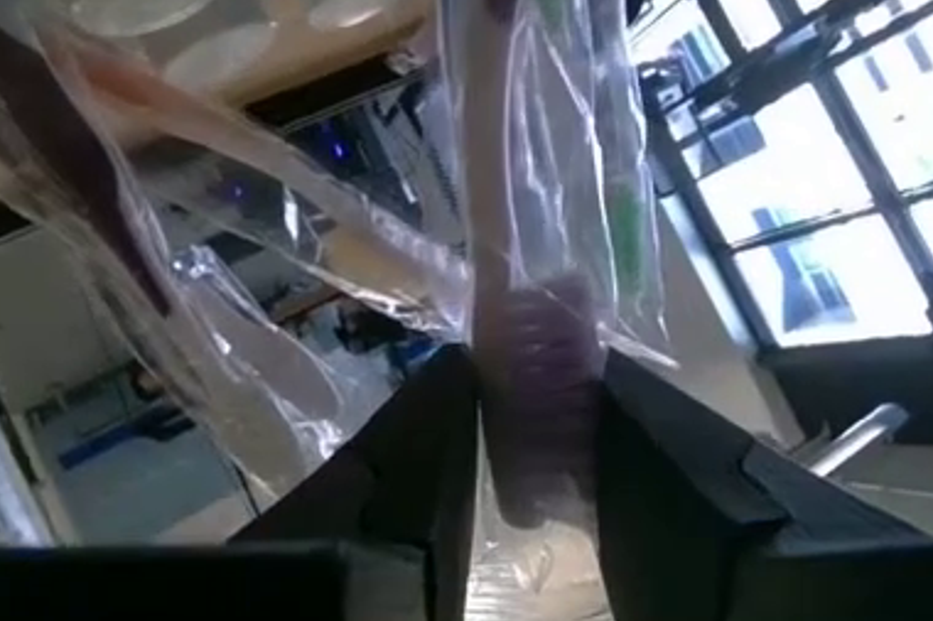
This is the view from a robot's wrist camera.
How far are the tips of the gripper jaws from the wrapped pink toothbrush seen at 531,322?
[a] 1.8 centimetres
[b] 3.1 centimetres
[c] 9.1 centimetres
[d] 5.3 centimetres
[a] 1.8 centimetres
